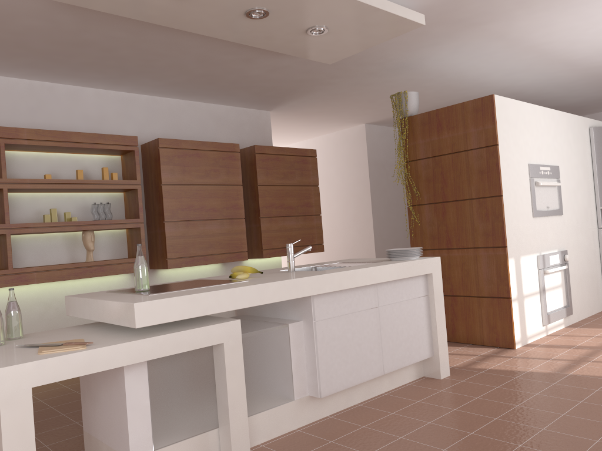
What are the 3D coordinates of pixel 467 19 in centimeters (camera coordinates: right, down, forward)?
(122, -151, 382)

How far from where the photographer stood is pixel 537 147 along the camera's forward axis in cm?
456

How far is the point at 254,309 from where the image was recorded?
3139mm

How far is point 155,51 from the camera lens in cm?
397

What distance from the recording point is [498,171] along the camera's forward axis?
13.4 ft

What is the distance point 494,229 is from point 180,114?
3.24 metres

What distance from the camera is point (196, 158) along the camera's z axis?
5.00 meters

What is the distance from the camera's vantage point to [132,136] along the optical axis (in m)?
4.59

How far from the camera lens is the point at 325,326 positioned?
9.18 feet

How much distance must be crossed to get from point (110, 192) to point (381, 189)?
13.0 ft

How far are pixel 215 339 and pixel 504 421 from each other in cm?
151

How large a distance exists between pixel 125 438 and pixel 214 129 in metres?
3.94

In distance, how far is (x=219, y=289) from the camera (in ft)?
7.69

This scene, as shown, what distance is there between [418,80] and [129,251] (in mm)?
3307

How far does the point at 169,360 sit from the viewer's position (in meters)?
2.28

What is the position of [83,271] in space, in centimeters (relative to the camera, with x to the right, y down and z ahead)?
(-177, 37, 423)

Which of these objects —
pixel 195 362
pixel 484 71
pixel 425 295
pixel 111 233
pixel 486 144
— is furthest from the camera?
pixel 484 71

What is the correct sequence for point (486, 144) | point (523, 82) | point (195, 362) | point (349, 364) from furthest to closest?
point (523, 82) > point (486, 144) > point (349, 364) > point (195, 362)

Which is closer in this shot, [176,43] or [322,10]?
[322,10]

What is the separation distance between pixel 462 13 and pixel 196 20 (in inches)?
74.2

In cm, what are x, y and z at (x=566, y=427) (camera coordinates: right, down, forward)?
(127, 97, 249)

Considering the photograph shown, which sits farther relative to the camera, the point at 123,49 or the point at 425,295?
the point at 123,49

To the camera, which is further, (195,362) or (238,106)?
(238,106)
